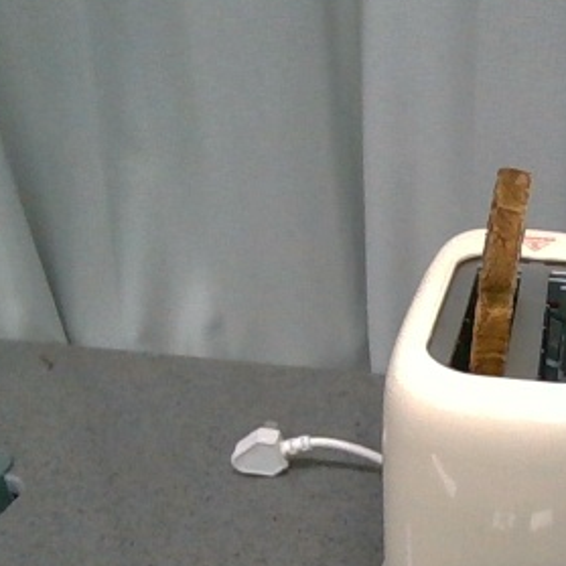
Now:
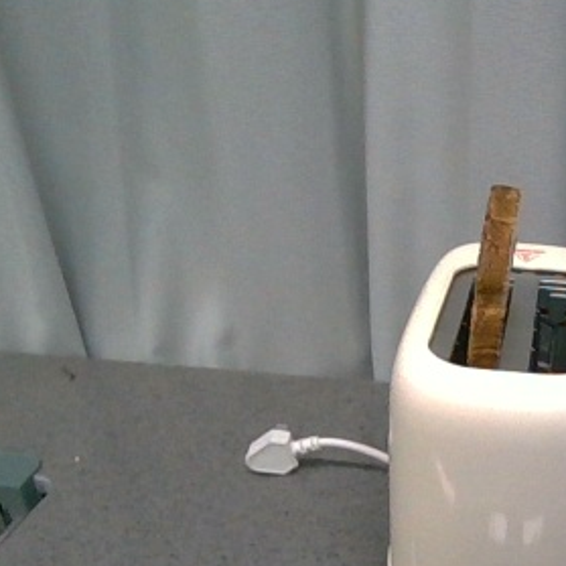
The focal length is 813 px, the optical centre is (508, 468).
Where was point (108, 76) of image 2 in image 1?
[84, 42]
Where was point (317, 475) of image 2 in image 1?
[308, 477]
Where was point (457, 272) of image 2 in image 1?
[460, 263]
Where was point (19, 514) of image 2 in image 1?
out of view
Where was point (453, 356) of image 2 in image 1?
[454, 358]
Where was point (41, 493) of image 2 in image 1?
[13, 494]
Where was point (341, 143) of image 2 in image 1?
[337, 117]
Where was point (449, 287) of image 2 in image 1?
[450, 279]
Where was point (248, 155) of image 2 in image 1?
[236, 130]
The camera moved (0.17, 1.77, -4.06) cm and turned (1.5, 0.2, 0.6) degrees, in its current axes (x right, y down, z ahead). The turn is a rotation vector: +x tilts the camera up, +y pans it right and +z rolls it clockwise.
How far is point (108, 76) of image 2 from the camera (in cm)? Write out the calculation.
In image 1: (84, 42)
Lens distortion: too large to triangulate
Depth ≈ 62.3 cm
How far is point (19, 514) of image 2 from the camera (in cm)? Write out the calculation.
In image 1: out of view, so can't triangulate
Depth ≈ 59.1 cm
